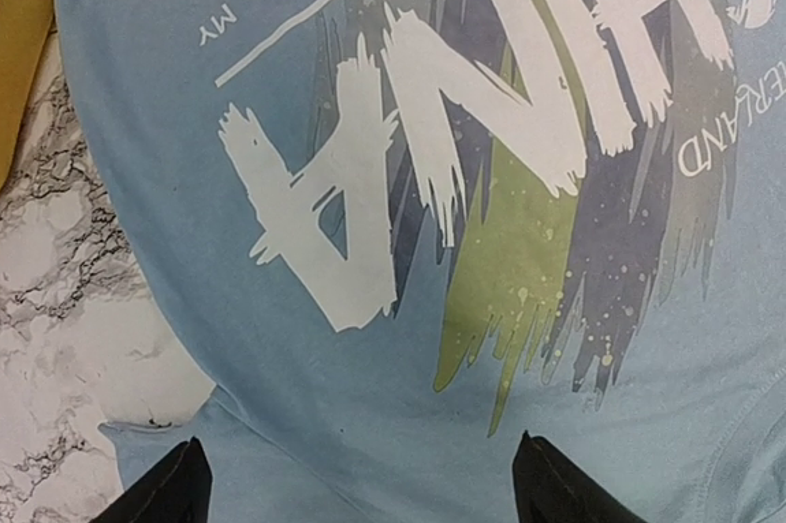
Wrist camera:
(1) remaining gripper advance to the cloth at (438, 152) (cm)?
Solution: The cloth at (438, 152) is 12.4 cm ahead.
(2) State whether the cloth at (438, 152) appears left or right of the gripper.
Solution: right
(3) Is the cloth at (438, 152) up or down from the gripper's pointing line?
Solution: The gripper should go up.
